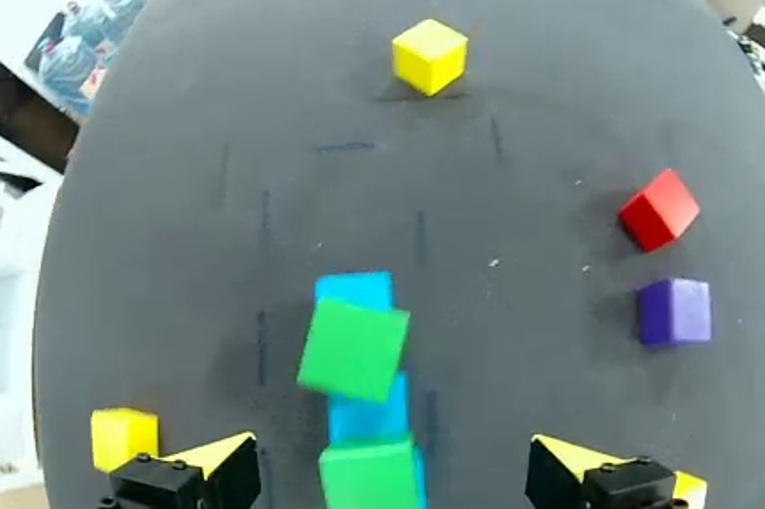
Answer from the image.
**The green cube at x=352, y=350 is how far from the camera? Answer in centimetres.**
It's roughly 12.0cm from the lens.

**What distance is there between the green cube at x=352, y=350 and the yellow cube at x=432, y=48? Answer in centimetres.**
The distance is about 16.7cm.

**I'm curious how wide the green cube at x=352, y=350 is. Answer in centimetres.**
I'd estimate 3.1cm.

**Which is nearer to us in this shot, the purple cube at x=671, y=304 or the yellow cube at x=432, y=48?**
The closer one is the purple cube.

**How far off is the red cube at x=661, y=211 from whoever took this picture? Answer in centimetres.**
Roughly 14.9cm.

